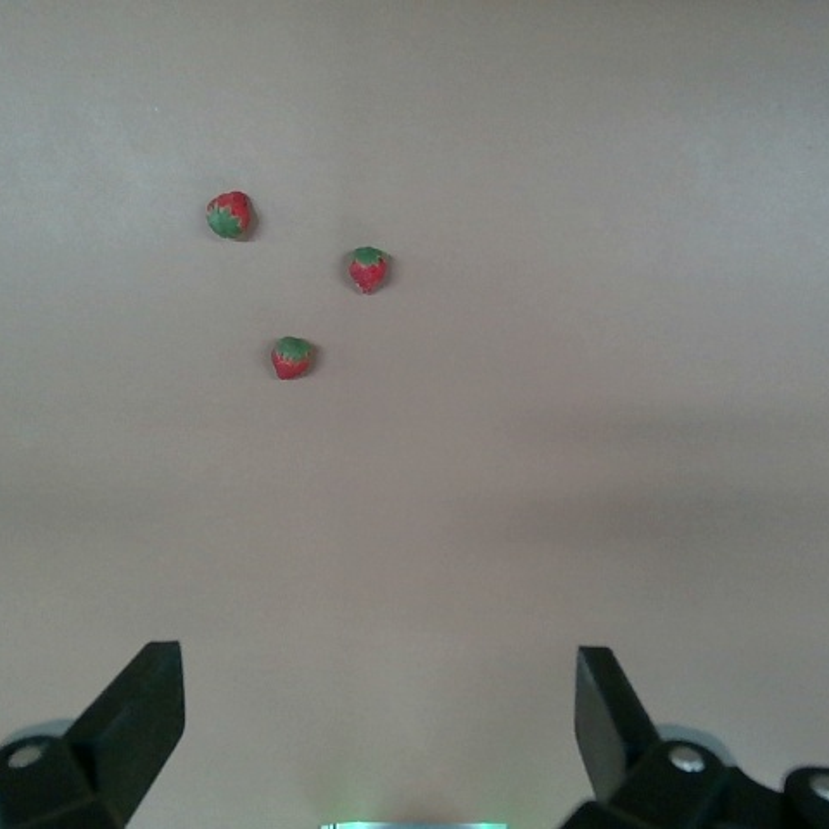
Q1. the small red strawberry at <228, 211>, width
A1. around 3.3 cm

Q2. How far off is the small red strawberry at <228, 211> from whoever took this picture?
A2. around 52.0 cm

